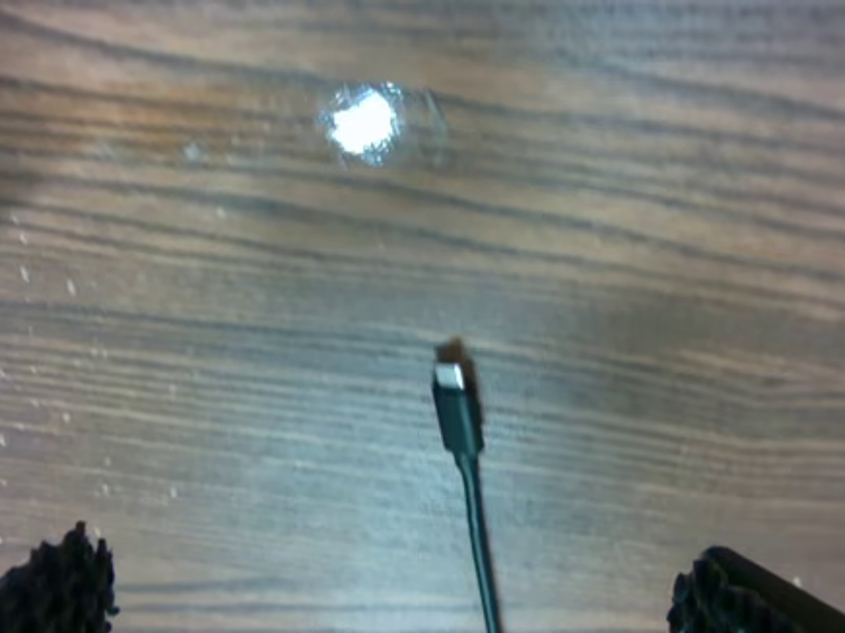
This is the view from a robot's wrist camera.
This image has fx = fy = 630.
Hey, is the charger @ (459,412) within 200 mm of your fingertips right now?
Yes
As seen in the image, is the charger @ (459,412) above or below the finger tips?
Above
